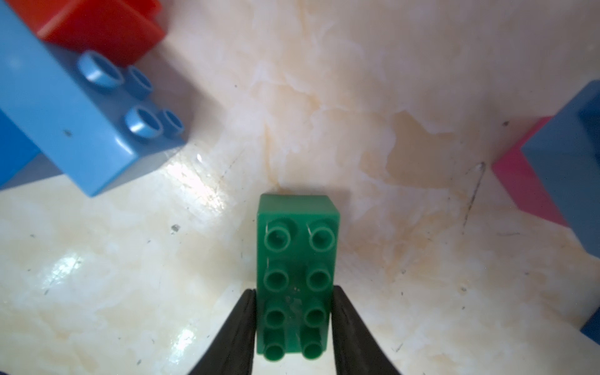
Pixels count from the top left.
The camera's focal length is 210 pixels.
**Question:** If pixel rows were numbered from the bottom of the photo upward, which of the blue brick located at (90, 119) or the green brick located at (297, 220) would sit on a lower-numbered row?
**Answer:** The green brick

**Question:** To get the blue brick located at (90, 119) more centred, should the arm rotate the camera a bit left?
**Answer:** Yes

**Question:** If the image is covered over from the bottom upward, is the green brick located at (297, 220) hidden before the blue brick located at (90, 119)?
**Answer:** Yes

**Question:** If the arm drove the camera straight at either of the blue brick located at (90, 119) or the green brick located at (297, 220) at the same speed, which would leave less time to stop before impact?
**Answer:** The blue brick

**Question:** If the image is turned a quarter turn counterclockwise, does the blue brick located at (90, 119) end up higher or lower than the green brick located at (297, 220)?
**Answer:** Lower

